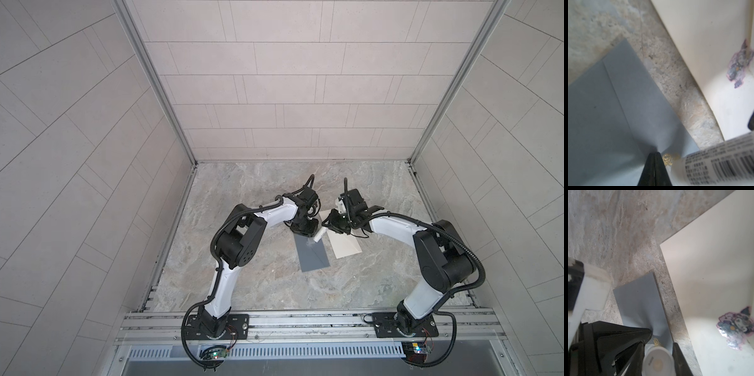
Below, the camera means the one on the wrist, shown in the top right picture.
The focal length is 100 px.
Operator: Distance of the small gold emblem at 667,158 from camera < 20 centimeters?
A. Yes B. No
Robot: A
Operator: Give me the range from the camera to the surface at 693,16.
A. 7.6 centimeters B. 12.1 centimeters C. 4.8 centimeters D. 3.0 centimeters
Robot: A
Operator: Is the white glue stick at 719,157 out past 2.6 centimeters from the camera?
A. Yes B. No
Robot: A
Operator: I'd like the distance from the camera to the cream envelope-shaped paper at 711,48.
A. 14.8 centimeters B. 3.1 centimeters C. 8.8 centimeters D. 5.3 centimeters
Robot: C
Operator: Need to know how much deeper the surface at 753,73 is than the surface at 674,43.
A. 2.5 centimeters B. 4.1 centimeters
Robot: B
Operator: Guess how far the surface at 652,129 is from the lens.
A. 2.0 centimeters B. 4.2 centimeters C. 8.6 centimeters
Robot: C
